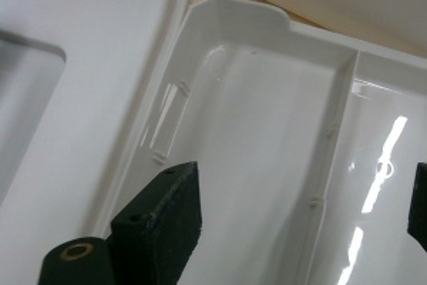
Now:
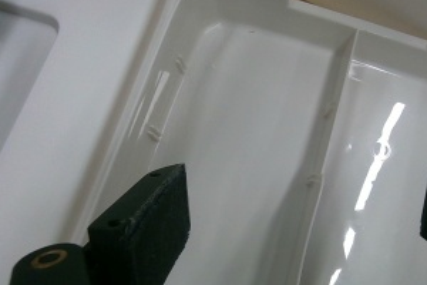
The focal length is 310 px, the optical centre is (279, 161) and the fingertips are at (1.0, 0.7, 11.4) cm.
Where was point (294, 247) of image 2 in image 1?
[298, 266]
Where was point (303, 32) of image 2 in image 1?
[305, 52]
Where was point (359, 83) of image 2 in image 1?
[362, 101]
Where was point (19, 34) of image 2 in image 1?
[28, 65]
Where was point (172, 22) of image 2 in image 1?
[176, 47]
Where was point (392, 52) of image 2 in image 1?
[394, 71]
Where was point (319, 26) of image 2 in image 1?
[321, 47]
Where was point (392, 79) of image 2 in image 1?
[395, 96]
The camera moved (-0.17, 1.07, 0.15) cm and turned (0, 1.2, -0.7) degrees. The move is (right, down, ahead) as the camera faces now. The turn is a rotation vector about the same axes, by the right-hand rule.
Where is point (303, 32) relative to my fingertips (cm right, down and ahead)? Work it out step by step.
Same point in image 1: (305, 52)
Lens distortion: small
Without the rotation = (305, 52) rotated by (0, -1.2, 0.7) degrees = (300, 52)
Disparity in y = 52 - 32 = 20 px
Pixels from centre = 52 - 161 = -109 px
Depth = (focal length * move down - pixels from centre * move ahead) / disparity = (310 * 1.07 - (-109) * 0.15) / 20 = (331.7 - (-16.35)) / 20 = 348.05 / 20 = 17.4 cm
Right of the camera = (x - centre x) * depth / focal length = (303 - 279) * 17.4 / 310 = 1.3 cm
Down from the camera = (y - centre y) * depth / focal length = (32 - 161) * 17.4 / 310 = -7.2 cm
Offset = (right, down, depth) - fingertips = (1.3, -7.2, 17.4) - (1.0, 0.7, 11.4) = (0.3, -7.9, 6.0) cm
If I closed now, would that point be between the fingertips? no
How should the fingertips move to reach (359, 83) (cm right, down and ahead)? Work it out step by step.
Same point in image 1: (362, 101)
Lens distortion: small
Without the rotation = (362, 101) rotated by (0, -1.2, 0.7) degrees = (356, 102)
Disparity in y = 102 - 83 = 19 px
Pixels from centre = 102 - 161 = -59 px
Depth = (focal length * move down - pixels from centre * move ahead) / disparity = (310 * 1.07 - (-59) * 0.15) / 19 = (331.7 - (-8.85)) / 19 = 340.55 / 19 = 17.9 cm
Right of the camera = (x - centre x) * depth / focal length = (359 - 279) * 17.9 / 310 = 4.6 cm
Down from the camera = (y - centre y) * depth / focal length = (83 - 161) * 17.9 / 310 = -4.5 cm
Offset = (right, down, depth) - fingertips = (4.6, -4.5, 17.9) - (1.0, 0.7, 11.4) = (3.6, -5.2, 6.5) cm
If I closed now, would that point be between the fingertips? no
